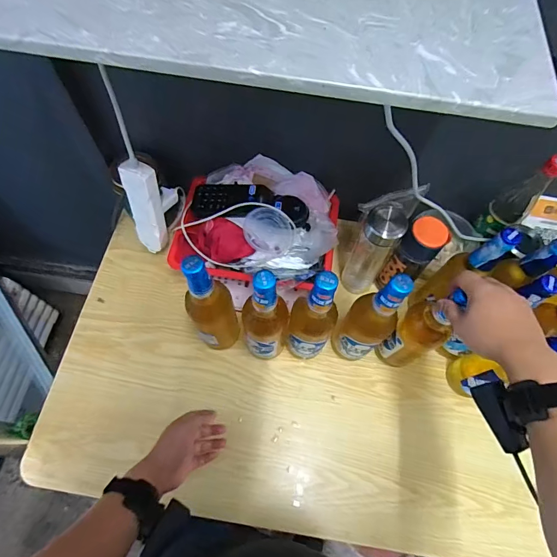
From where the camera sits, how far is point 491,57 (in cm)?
34.3

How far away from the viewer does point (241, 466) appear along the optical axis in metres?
0.615

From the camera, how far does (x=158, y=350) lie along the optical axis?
2.267 feet

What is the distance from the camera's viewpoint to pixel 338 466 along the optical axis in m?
0.626

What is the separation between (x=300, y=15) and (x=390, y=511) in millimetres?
693

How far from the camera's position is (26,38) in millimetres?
316

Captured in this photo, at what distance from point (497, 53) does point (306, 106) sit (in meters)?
0.408

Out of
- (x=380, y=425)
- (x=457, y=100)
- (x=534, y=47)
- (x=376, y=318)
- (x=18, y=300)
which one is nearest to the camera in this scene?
(x=457, y=100)

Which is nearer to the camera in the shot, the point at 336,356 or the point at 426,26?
the point at 426,26

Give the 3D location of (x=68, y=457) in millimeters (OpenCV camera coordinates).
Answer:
(-346, 296, 612)

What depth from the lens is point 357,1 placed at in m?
0.361

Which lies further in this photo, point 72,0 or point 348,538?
point 348,538

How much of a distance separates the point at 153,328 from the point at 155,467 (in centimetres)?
27.3

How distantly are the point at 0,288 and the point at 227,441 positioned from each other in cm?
85.4

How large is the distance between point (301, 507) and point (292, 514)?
0.017 m

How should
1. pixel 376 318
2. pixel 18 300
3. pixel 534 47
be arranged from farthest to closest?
pixel 18 300, pixel 376 318, pixel 534 47

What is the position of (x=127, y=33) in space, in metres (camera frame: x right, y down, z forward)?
(-0.132, -0.214, 0.324)

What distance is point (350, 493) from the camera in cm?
60.8

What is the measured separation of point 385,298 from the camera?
0.481 m

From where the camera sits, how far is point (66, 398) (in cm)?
64.2

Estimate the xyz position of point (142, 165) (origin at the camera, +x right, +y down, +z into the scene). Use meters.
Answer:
(-0.218, -0.182, 0.595)

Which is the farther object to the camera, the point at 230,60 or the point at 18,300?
the point at 18,300

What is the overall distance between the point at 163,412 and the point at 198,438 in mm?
95
